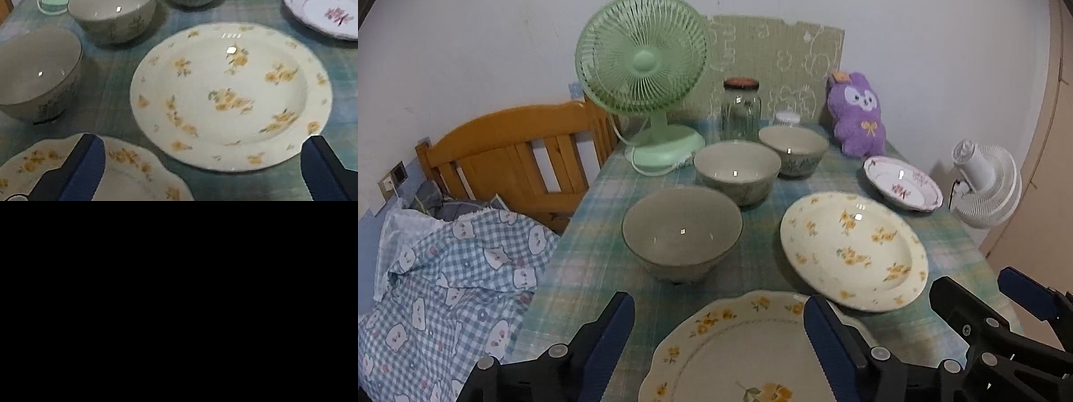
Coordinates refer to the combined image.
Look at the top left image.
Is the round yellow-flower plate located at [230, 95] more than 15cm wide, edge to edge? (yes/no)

Yes.

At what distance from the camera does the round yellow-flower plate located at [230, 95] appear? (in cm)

33.6cm.

